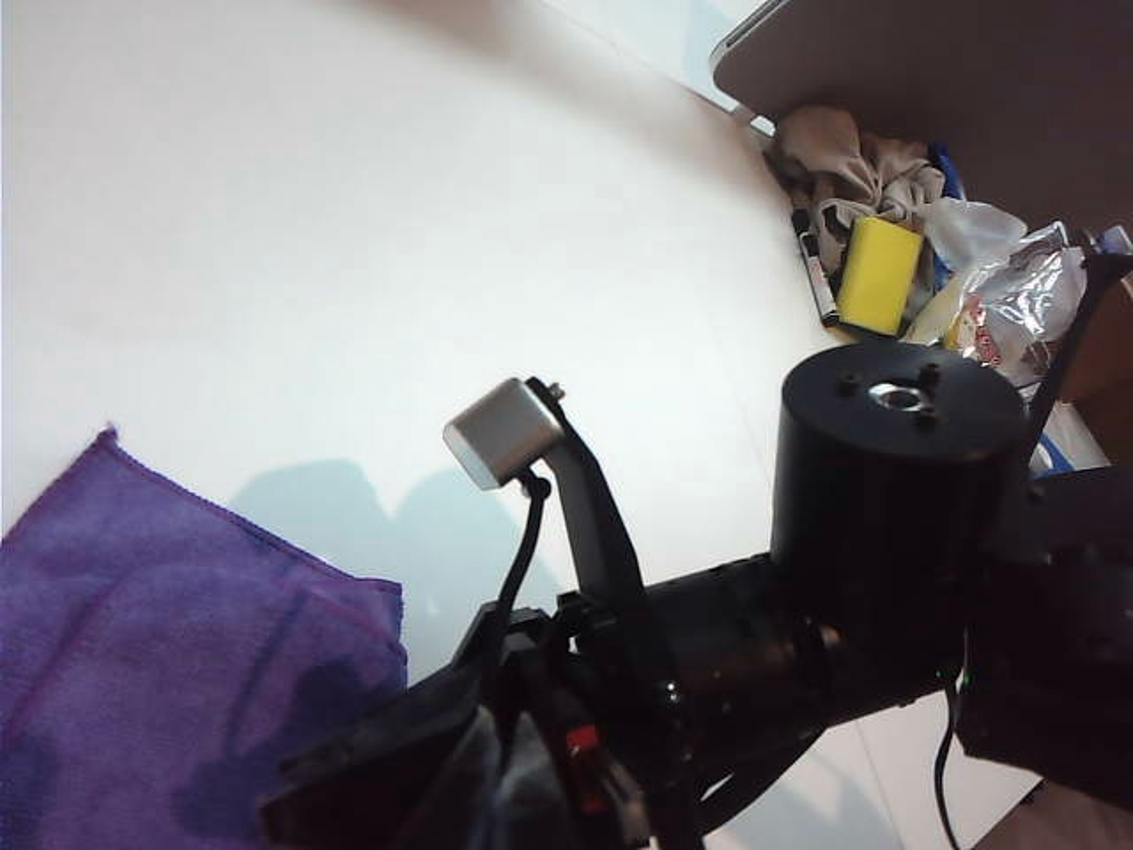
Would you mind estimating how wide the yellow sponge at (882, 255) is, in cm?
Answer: Approximately 7.0 cm.
